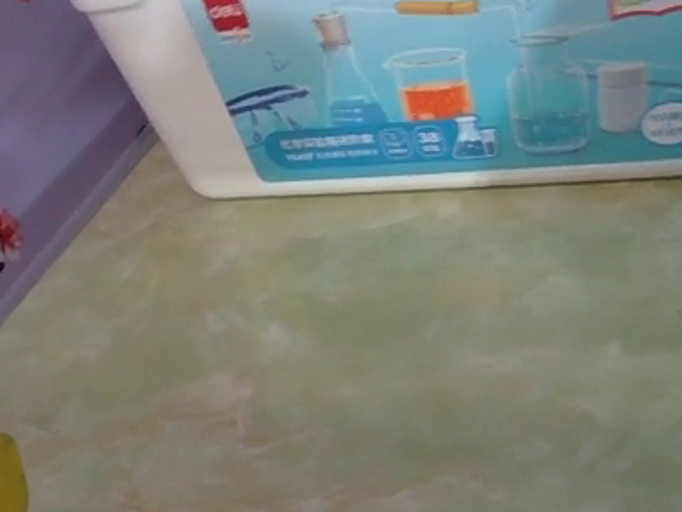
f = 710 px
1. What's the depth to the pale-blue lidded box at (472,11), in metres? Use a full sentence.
In this image, the depth of the pale-blue lidded box at (472,11) is roughly 0.228 metres.
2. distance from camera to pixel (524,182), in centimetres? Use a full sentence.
Along the camera's viewing axis, pixel (524,182) is 27.8 centimetres out.
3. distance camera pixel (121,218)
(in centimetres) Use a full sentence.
Measured from the camera, pixel (121,218) is 35.0 centimetres away.
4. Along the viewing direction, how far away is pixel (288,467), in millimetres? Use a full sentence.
The depth of pixel (288,467) is 216 millimetres.
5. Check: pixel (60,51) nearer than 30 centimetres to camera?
No
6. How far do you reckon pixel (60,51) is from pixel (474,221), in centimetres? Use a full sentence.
A straight line from pixel (60,51) to pixel (474,221) would be 30.2 centimetres long.
